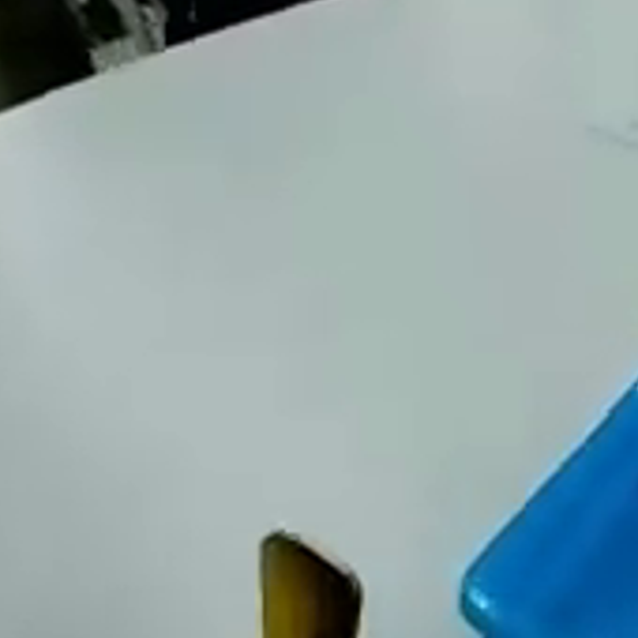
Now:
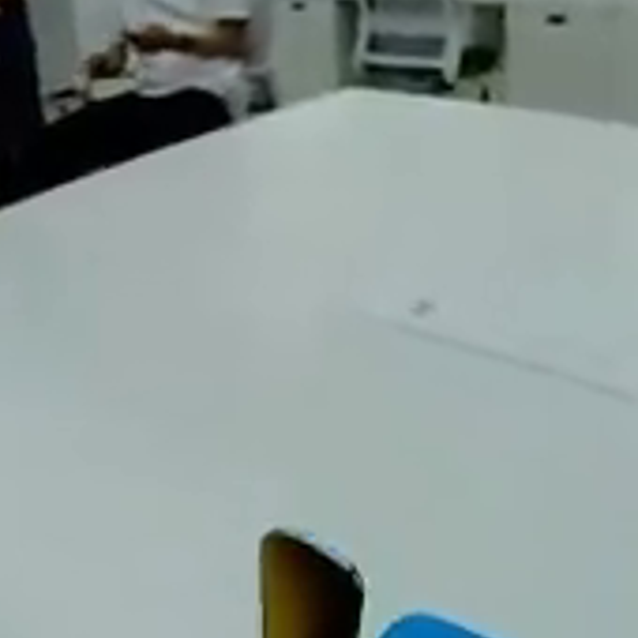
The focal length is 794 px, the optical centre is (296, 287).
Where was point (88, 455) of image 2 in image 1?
[321, 235]
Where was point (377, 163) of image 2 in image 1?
[577, 5]
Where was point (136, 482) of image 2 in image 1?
[372, 258]
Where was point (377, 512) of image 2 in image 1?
[608, 292]
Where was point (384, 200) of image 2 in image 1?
[589, 36]
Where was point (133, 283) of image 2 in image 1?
[349, 95]
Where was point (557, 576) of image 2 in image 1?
out of view
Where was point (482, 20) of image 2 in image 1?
out of view
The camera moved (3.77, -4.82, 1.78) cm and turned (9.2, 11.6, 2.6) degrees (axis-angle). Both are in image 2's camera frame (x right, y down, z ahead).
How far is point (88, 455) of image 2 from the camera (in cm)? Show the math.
Same point in image 1: (321, 235)
Lens distortion: too large to triangulate
Depth ≈ 40.6 cm
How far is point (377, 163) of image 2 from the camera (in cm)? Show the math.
Same point in image 1: (577, 5)
Lens distortion: too large to triangulate
Depth ≈ 84.3 cm
